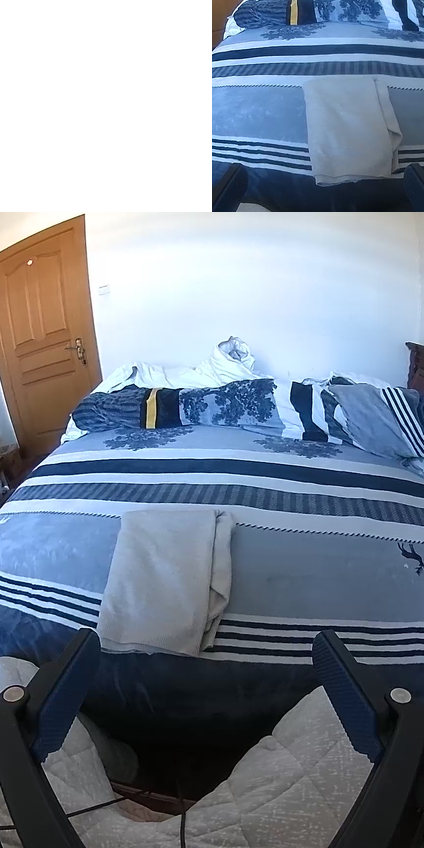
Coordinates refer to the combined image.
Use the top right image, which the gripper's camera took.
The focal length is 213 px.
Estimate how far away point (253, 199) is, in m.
0.407
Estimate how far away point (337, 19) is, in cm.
118.7
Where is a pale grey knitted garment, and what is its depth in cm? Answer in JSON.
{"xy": [349, 129], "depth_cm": 50.7}
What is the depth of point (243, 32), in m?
1.213
